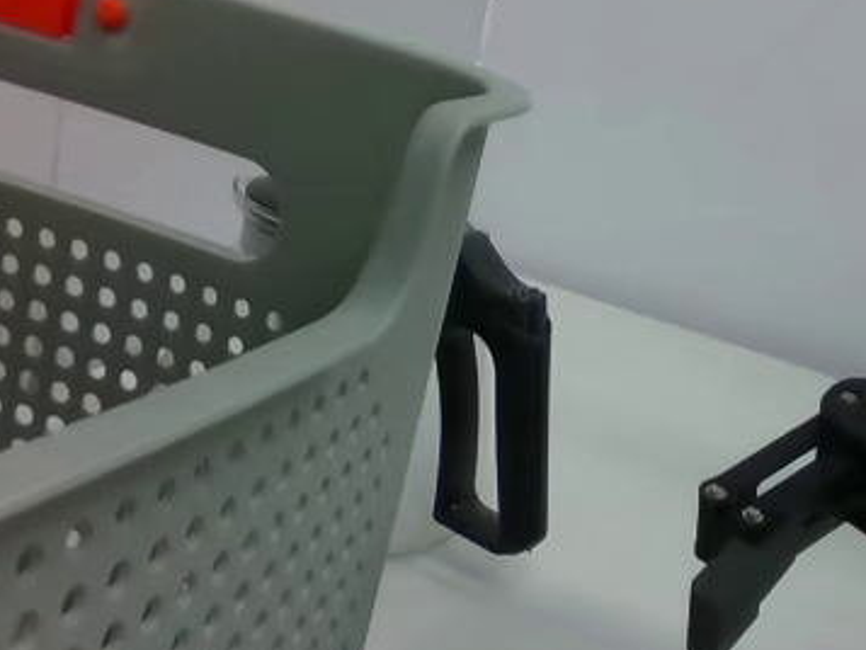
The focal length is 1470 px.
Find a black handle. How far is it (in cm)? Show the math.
Position in the image: (500, 311)
Opposite edges: (490, 551), (495, 250)
Size in the image = sqrt((495 - 490)**2 + (551 - 250)**2) = 301 px
Actual size ~ 10.6 cm
Distance from the camera = focal length * actual size / size in the image = 1470 * 10.6 / 301 = 51.8 cm
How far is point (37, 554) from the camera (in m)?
0.194
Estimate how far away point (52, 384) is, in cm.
40.5
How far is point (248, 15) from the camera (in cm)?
36.0
